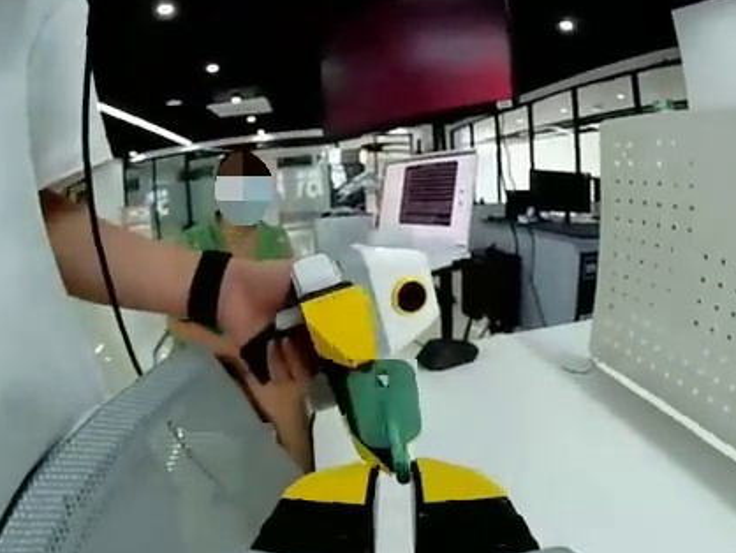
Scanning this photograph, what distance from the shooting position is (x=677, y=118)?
0.289 m

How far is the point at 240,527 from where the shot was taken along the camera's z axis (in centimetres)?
22.5

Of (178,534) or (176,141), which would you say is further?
(176,141)

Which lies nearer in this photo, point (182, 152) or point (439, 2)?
point (439, 2)

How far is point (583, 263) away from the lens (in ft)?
6.342

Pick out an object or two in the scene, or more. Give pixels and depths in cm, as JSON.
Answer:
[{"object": "green hook", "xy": [386, 407], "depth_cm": 12.1}]

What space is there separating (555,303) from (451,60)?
191.1 centimetres

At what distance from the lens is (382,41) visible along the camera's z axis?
0.766 meters

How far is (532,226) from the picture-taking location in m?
2.452

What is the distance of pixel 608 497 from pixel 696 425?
184 mm

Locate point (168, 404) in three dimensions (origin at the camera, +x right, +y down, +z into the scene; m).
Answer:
(-0.142, 0.088, 0.224)

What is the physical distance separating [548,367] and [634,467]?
0.248m

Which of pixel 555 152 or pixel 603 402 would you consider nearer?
pixel 603 402

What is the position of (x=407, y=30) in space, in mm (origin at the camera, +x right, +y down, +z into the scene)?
(79, -557, 707)

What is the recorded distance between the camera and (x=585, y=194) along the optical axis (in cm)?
262.5

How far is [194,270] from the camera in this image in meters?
0.279

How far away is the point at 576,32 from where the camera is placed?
2.915 metres

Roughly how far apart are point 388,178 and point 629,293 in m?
0.744
